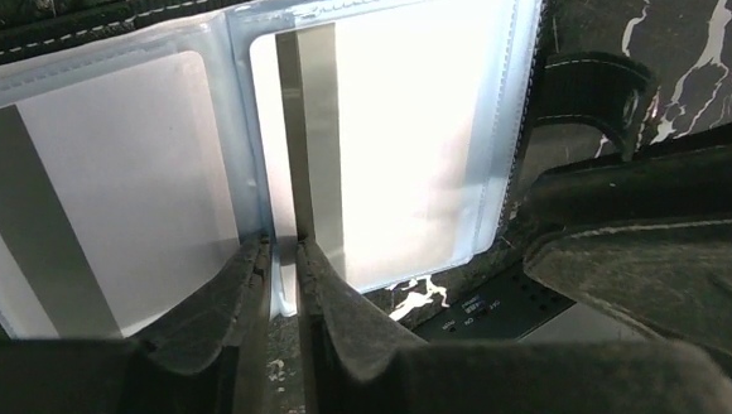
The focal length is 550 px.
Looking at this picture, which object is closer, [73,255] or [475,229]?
[73,255]

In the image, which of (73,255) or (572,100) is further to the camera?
(572,100)

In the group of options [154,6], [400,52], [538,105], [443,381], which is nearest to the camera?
[443,381]

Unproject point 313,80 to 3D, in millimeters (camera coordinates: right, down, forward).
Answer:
(-12, -28, 120)

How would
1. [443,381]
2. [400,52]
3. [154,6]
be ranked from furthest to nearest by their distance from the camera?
[400,52] > [154,6] > [443,381]

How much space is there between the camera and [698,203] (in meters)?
0.148

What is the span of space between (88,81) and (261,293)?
0.190 feet

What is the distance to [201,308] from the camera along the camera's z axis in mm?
90

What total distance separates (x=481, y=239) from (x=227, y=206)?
0.088m

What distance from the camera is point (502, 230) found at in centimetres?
19.8

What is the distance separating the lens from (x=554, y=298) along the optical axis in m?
0.205

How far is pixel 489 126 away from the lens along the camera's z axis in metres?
0.152

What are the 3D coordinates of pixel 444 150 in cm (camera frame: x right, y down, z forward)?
(2.1, -1.5, 15.0)

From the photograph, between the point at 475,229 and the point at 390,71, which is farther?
the point at 475,229

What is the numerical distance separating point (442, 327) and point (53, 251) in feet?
0.458

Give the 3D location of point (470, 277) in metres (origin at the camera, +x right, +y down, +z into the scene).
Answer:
(0.037, 0.025, 0.208)

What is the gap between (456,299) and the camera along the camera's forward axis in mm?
213

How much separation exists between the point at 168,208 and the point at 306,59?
0.150 ft

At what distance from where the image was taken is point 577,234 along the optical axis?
0.133 m

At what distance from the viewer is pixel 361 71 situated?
12.4cm

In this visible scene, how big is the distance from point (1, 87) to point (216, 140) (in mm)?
44

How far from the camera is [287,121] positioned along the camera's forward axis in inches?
4.80
